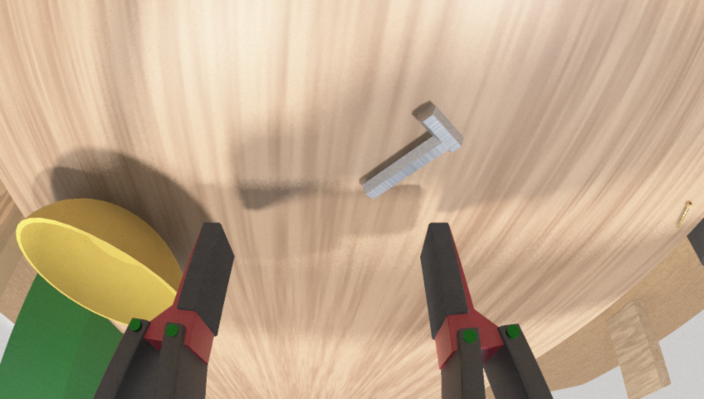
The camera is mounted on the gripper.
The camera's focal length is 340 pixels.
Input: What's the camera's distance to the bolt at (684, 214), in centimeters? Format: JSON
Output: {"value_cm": 15.6}
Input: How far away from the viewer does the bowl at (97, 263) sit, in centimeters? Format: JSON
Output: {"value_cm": 18.4}
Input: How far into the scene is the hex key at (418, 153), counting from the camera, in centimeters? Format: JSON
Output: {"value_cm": 12.6}
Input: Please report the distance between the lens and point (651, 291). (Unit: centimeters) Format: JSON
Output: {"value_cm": 173.9}
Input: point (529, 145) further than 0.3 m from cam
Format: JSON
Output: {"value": false}
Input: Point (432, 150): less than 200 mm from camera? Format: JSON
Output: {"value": true}
